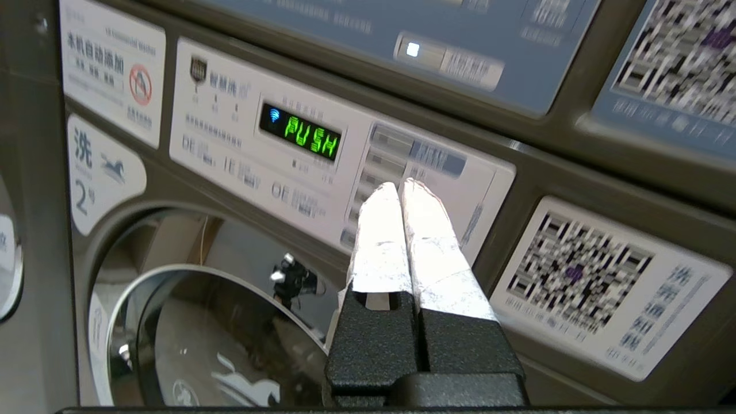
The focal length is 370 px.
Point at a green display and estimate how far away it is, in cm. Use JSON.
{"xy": [315, 138], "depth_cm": 27.5}
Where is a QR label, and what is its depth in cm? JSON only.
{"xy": [678, 69], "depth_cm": 18.2}
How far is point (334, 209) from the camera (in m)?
0.28
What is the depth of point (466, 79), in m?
0.22
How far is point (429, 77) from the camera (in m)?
0.23
